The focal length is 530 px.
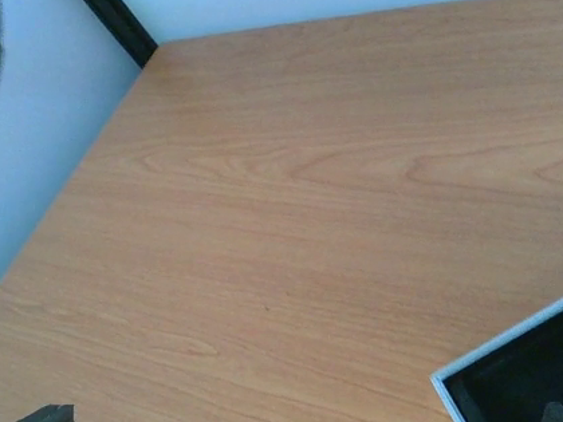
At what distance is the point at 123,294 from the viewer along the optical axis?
46.6cm

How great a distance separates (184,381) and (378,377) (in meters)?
0.15

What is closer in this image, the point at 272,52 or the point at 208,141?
the point at 208,141

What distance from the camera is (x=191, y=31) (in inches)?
27.60

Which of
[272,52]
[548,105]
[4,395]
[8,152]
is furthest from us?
[8,152]

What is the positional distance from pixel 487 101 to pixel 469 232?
121mm

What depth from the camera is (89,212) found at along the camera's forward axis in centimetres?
56.8

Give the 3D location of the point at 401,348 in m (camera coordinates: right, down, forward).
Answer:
(0.075, 0.086, 0.318)

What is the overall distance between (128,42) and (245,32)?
0.639 ft

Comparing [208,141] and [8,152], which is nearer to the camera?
[208,141]

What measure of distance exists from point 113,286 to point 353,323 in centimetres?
24.3

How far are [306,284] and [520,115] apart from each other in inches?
7.87

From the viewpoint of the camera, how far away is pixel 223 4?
63.7 cm

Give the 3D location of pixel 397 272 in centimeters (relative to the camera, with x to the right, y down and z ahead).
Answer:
(7.9, 4.2, 35.2)

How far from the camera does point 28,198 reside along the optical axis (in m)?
0.65

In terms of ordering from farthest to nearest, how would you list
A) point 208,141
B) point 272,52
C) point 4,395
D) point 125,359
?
point 272,52 → point 208,141 → point 4,395 → point 125,359

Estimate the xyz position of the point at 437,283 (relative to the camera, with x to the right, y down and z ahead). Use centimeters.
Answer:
(10.1, 4.7, 33.3)

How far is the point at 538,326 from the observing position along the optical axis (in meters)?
0.26

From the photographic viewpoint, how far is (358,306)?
1.149ft

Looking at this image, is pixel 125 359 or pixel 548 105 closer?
pixel 548 105

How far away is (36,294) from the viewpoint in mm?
526

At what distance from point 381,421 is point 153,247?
0.27 metres

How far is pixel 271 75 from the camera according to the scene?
22.12 inches
